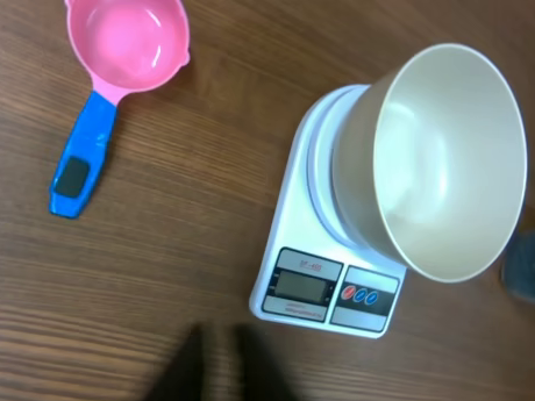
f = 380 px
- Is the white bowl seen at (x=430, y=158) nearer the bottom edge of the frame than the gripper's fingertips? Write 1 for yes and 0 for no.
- 0.
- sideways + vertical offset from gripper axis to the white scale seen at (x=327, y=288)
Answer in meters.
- It's 0.085 meters to the right and 0.131 meters down.
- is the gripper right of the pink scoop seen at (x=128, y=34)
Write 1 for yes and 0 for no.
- 1
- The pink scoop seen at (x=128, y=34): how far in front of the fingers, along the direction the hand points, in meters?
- About 0.218 meters.
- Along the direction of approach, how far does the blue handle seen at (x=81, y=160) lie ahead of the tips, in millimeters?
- It's 159 millimeters.
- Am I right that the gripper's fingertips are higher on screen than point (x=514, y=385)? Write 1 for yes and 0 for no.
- 1.
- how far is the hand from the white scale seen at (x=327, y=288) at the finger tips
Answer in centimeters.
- My estimate: 24.7 centimeters.
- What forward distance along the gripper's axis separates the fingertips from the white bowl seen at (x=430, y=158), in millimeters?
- About 249 millimeters along the axis.
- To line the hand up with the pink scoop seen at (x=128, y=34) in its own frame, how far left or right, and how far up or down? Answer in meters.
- To line the gripper up with the pink scoop seen at (x=128, y=34) in its own frame, it should move 0.069 meters to the left and 0.067 meters up.
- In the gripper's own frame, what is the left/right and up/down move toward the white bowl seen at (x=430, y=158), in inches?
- The in-plane displacement from the gripper axis to the white bowl seen at (x=430, y=158) amounts to 7.1 inches to the right and 1.3 inches down.
